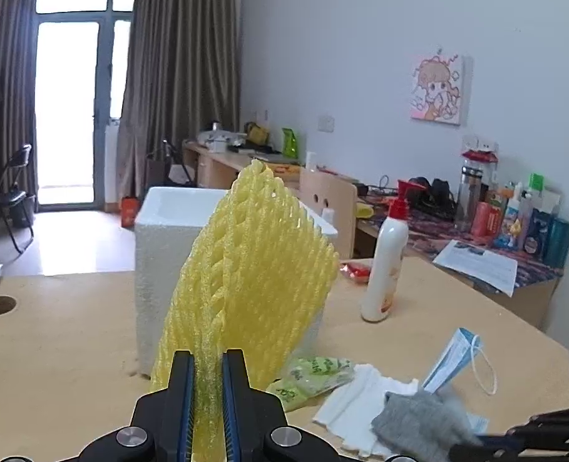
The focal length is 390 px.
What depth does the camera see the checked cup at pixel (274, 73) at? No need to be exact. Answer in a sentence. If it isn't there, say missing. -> missing
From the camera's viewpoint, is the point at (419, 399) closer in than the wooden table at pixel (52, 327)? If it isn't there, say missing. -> Yes
